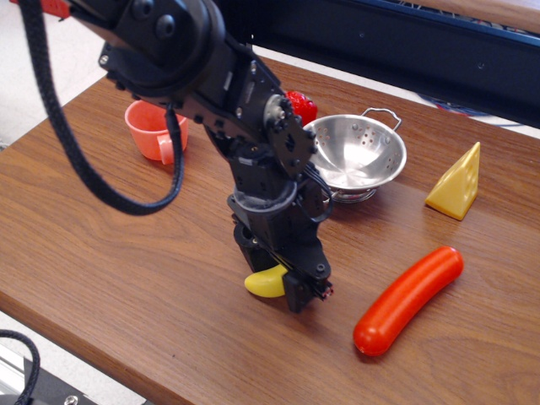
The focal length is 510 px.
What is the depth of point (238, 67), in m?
0.234
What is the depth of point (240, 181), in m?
0.307
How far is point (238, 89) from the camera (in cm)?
23.8
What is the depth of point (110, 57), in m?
0.220
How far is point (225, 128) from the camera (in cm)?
24.6
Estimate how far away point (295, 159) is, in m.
0.294
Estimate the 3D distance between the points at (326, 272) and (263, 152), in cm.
9.0
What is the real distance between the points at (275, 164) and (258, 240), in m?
0.077
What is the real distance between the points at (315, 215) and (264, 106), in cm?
11.6
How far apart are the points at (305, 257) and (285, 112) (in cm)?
10.7
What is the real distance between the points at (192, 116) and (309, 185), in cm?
10.8
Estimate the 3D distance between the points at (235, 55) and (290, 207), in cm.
11.9
